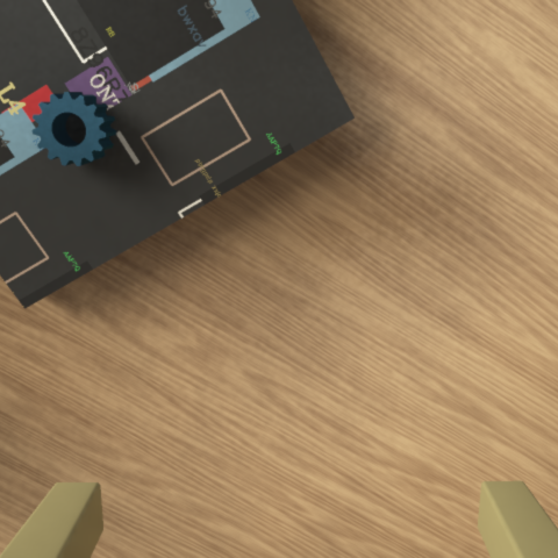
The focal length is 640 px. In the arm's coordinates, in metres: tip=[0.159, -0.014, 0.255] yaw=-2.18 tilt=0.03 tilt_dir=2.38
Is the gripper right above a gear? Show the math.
Gear: pixel (58, 131)
Going straight down, the gripper lands at: (297, 246)
Offset right in the picture: about -0.104 m
Offset up in the picture: about 0.056 m
Picture right, in the arm's axes = (cos(yaw), sin(yaw)) = (cos(-2.18), sin(-2.18)) = (-0.572, -0.820)
Picture up, in the arm's axes = (-sin(yaw), cos(yaw)) = (0.820, -0.572)
Move = offset right * picture right + offset up * picture up = -0.104 * (-0.572, -0.820) + 0.056 * (0.820, -0.572) = (0.105, 0.053) m
Target = tip + move = (0.159, -0.014) + (0.105, 0.053) = (0.264, 0.039) m
Length of the move = sqrt(0.105^2 + 0.053^2) = 0.118 m
Lined up (within 0.02 m)? 0.118 >= 0.02, so no
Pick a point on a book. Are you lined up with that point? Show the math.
Book: pixel (161, 90)
Going straight down, the gripper lands at: (297, 246)
Offset right in the picture: about -0.061 m
Offset up in the picture: about 0.074 m
Picture right, in the arm's axes = (cos(yaw), sin(yaw)) = (cos(-2.18), sin(-2.18)) = (-0.572, -0.820)
Picture up, in the arm's axes = (-sin(yaw), cos(yaw)) = (0.820, -0.572)
Move = offset right * picture right + offset up * picture up = -0.061 * (-0.572, -0.820) + 0.074 * (0.820, -0.572) = (0.096, 0.008) m
Target = tip + move = (0.159, -0.014) + (0.096, 0.008) = (0.255, -0.006) m
Length of the move = sqrt(0.096^2 + 0.008^2) = 0.096 m
Lined up (within 0.02 m)? 0.096 >= 0.02, so no
